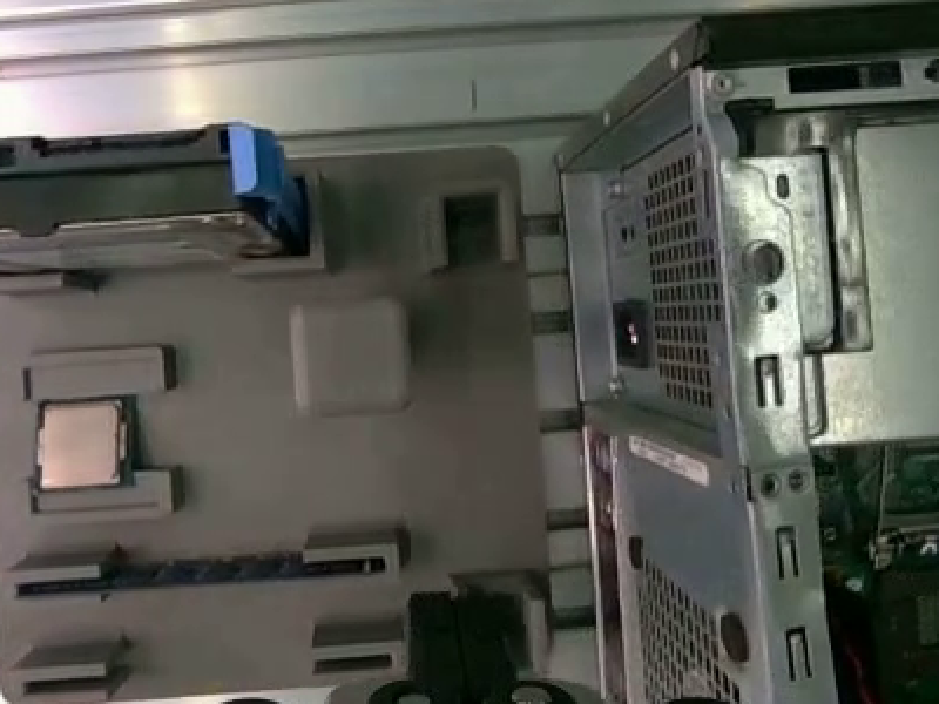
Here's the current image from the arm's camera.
Prompt: For a two-finger grasp, how wide is the processor chip in mm?
Response: ~33mm

Prompt: distance camera the processor chip
Report lengths in mm.
Response: ~355mm

